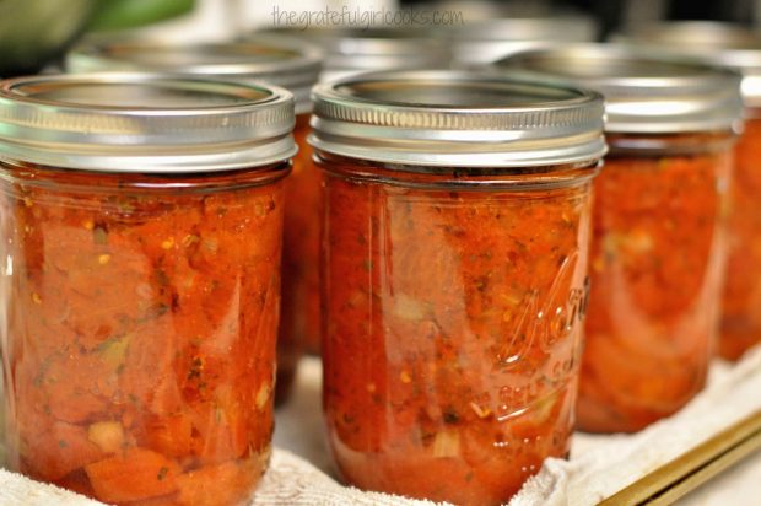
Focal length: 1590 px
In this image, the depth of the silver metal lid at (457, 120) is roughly 46.9 centimeters.
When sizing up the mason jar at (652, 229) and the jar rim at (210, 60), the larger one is the mason jar.
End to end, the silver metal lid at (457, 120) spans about 8.6 centimeters.
